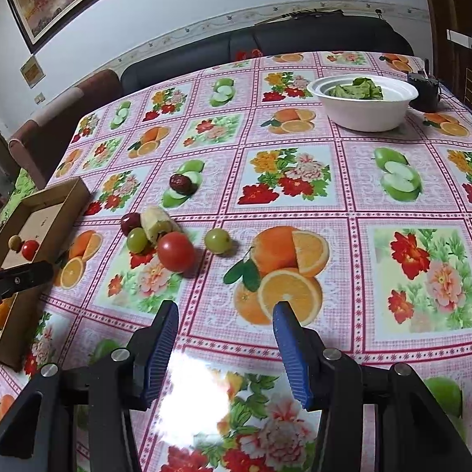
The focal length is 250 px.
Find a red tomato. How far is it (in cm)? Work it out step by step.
Pixel: (175, 251)
Edge pixels: (166, 234), (185, 270)
Size in pixels = sqrt((185 - 166)^2 + (270 - 234)^2) = 41 px
Real size ≈ 3.4 cm
Depth = focal length * real size / size in pixels = 250 * 3.4 / 41 = 20.7 cm
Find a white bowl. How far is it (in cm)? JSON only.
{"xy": [358, 115], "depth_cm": 23.3}
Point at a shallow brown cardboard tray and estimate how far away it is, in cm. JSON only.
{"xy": [44, 216], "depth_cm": 37.6}
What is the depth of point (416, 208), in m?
0.18
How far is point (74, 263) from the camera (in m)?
0.27
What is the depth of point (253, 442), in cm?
11.4
